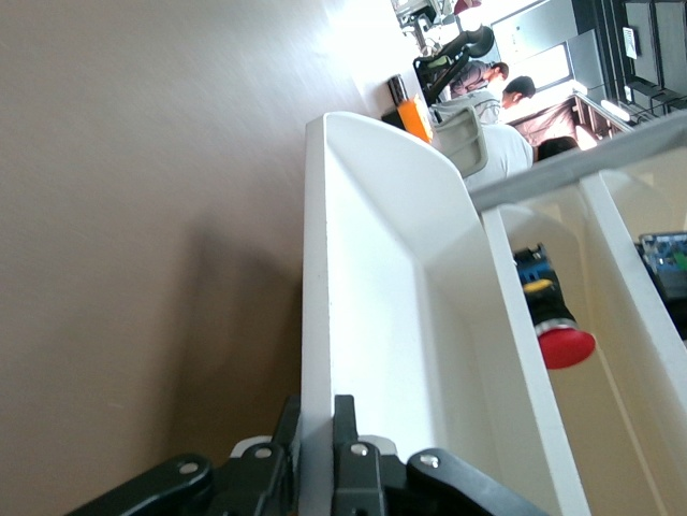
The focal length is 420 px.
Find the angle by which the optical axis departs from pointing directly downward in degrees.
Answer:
67 deg
